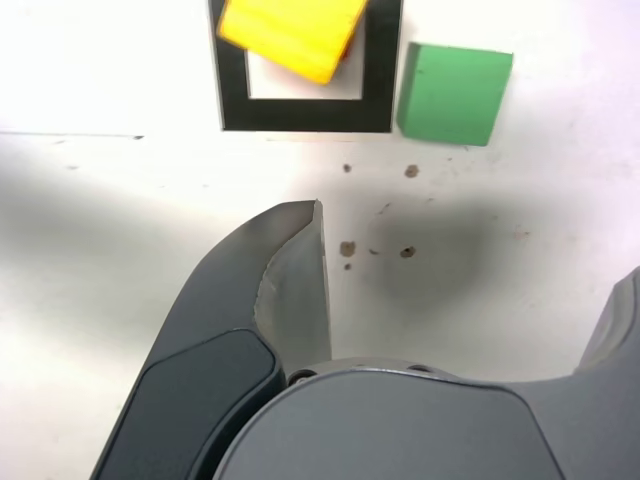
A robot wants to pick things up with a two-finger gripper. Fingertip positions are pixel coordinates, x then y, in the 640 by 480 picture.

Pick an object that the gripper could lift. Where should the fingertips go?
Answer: [[355, 87], [532, 91]]

